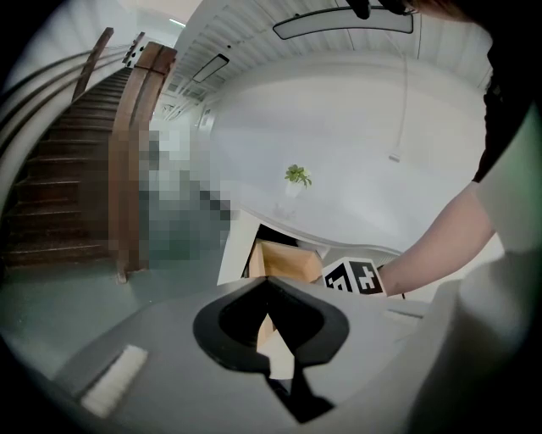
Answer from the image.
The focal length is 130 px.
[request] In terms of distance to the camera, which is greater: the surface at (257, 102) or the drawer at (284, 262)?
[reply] the surface at (257, 102)
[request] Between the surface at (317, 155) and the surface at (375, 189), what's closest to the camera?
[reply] The surface at (375, 189), by the look of it.
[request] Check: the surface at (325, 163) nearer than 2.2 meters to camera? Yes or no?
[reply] Yes
